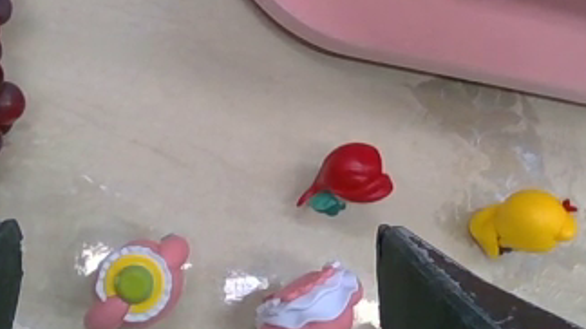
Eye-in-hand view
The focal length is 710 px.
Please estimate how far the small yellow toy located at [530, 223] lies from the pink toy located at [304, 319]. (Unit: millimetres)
155 mm.

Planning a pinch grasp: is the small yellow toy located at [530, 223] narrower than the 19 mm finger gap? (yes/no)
No.

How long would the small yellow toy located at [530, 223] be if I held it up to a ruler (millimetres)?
60 mm.

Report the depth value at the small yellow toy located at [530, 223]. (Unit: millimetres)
396 mm.

